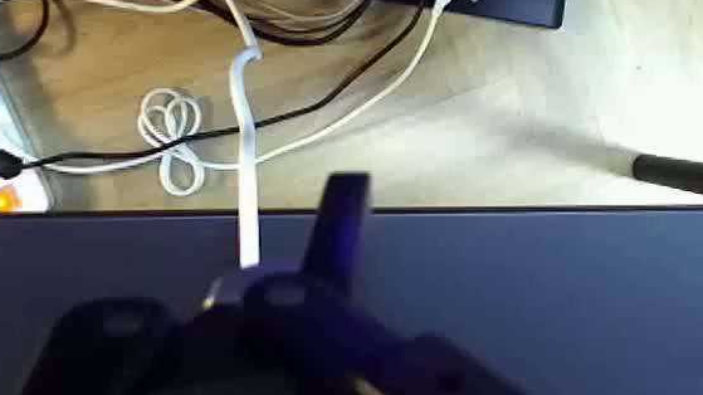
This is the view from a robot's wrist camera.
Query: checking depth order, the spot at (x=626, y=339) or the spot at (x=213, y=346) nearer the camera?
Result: spot at (x=213, y=346)
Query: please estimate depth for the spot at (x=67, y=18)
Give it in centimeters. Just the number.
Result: 128.1
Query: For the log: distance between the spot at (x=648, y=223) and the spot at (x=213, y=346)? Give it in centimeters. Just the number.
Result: 43.4
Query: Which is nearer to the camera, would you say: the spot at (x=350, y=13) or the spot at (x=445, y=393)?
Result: spot at (x=445, y=393)
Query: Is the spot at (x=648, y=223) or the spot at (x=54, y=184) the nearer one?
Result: spot at (x=648, y=223)
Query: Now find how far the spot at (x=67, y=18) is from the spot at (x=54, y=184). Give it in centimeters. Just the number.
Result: 22.5
